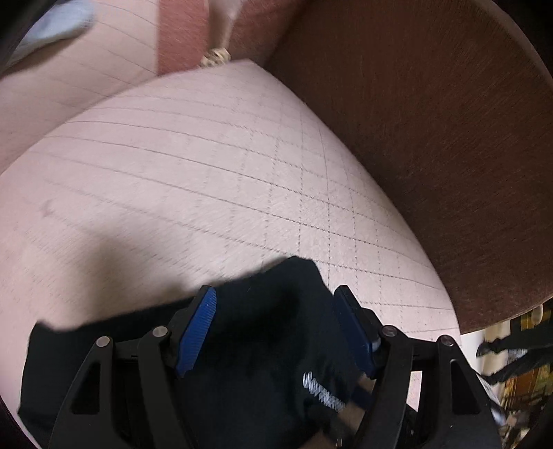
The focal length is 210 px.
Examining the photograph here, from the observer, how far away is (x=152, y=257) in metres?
0.163

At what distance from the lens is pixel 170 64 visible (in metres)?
0.257

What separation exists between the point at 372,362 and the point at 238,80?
1.334 ft

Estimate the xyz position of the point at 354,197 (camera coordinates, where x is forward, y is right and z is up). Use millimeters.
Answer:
(270, 107, 46)

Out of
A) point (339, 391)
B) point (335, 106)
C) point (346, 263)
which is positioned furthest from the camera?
point (335, 106)

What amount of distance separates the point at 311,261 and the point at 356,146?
9.64 inches

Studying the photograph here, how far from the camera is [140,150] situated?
195 mm

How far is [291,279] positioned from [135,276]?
141 millimetres

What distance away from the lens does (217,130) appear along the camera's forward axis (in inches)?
9.38

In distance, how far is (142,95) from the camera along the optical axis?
23.0 centimetres

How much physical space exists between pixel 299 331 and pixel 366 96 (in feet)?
1.184

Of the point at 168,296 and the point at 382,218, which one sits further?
the point at 382,218

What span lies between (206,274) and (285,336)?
8.8cm

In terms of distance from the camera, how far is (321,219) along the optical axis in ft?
0.774

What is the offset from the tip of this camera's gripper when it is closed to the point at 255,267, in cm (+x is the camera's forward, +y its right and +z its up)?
(6.0, -1.7, 0.3)

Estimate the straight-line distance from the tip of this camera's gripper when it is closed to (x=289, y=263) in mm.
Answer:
71

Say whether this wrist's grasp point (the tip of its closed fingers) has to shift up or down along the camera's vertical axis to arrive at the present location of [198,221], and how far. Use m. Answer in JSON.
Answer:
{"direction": "up", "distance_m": 0.044}

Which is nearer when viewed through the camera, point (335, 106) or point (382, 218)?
point (382, 218)

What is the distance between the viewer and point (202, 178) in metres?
0.207

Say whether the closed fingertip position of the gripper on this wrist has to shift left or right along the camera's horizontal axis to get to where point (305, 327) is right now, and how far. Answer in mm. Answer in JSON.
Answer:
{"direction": "right", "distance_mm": 29}

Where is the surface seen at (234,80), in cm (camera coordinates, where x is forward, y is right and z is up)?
(29.8, -6.9, 26.4)

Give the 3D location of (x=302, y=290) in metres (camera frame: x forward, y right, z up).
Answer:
(0.192, 0.027, -0.054)

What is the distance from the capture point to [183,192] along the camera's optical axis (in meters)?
0.194

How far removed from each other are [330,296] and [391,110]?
29.5cm

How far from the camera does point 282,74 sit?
385 mm

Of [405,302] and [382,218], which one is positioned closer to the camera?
[405,302]

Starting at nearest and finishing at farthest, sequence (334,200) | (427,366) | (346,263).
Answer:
(427,366)
(346,263)
(334,200)
